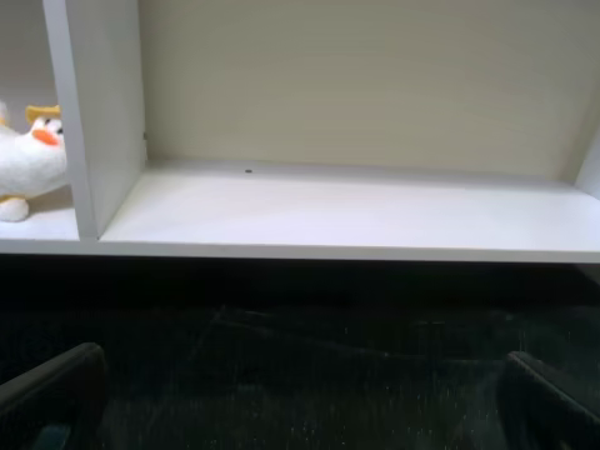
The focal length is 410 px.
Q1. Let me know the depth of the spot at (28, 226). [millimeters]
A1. It's 302mm away.

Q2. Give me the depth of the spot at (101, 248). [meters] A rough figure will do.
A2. Somewhere near 0.30m.

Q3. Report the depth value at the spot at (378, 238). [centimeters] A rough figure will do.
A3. I'd estimate 33cm.

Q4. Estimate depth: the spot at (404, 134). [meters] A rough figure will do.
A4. Somewhere near 0.49m.

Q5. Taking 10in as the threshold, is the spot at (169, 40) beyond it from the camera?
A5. Yes

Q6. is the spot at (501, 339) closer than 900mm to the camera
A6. Yes

